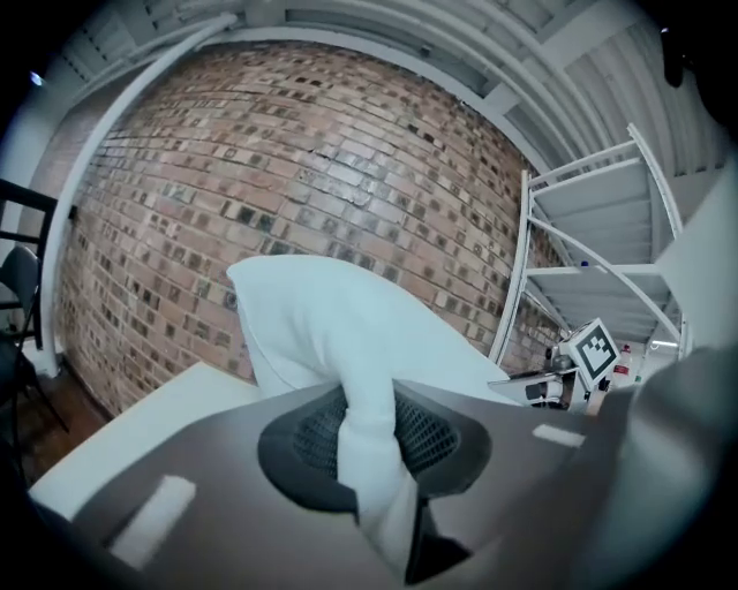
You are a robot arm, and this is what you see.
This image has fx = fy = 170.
Seen from the camera, the spot at pixel x=461, y=191 lies at a depth of 58cm.
By my estimate, the spot at pixel x=472, y=225 is 59cm from the camera.
Between the spot at pixel x=264, y=211 and the spot at pixel x=447, y=282, the one closer to the camera is the spot at pixel x=264, y=211.
By my estimate, the spot at pixel x=227, y=354 is 41cm from the camera.
The spot at pixel x=396, y=280 appears at a camera distance of 53cm.
The depth at the spot at pixel x=405, y=284 is 53cm.
The vector from the spot at pixel x=405, y=284 to the spot at pixel x=264, y=211 has a length of 47cm.
